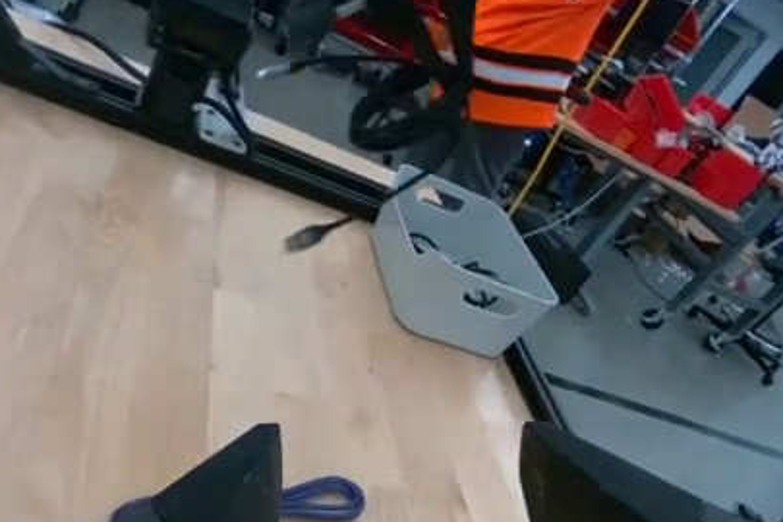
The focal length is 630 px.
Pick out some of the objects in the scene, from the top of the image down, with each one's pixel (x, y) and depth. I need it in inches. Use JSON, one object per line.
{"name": "red plastic bin", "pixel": [652, 103], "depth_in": 106.5}
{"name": "red plastic bin", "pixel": [602, 118], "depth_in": 102.7}
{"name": "cardboard box", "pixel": [756, 118], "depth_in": 132.6}
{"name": "red plastic bin", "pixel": [669, 161], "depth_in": 108.4}
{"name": "red plastic bin", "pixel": [725, 178], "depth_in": 112.8}
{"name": "wooden workbench", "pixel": [664, 182], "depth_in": 108.6}
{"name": "light gray plastic basket", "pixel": [455, 269], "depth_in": 20.7}

